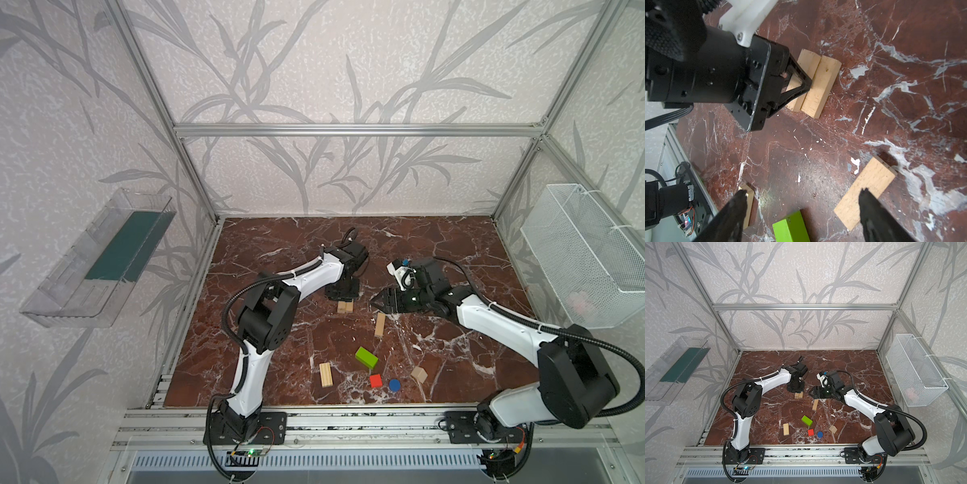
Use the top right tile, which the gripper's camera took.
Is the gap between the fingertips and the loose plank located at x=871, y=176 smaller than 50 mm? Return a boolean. false
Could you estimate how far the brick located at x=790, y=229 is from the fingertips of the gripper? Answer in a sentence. Measured at the fingertips, my distance to the brick located at x=790, y=229 is 14.5 cm.
